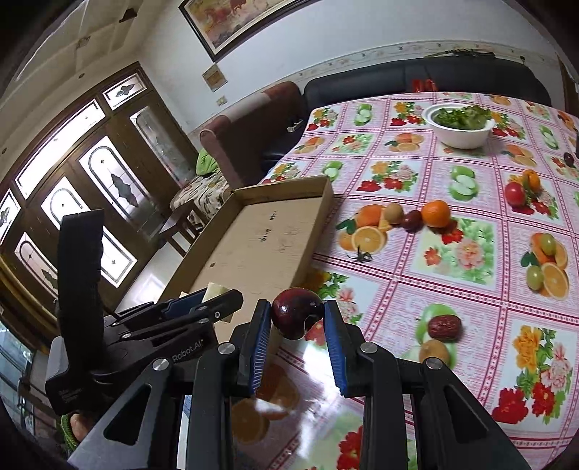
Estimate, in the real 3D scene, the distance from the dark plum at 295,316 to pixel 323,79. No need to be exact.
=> 1.8 metres.
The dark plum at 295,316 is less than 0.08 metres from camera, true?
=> No.
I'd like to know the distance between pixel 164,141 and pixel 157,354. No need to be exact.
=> 3.4 metres.
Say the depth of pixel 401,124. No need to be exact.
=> 0.4 metres.
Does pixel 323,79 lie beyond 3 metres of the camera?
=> No.
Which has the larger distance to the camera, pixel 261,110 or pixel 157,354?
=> Pixel 261,110.
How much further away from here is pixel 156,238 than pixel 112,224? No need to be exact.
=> 0.6 metres.
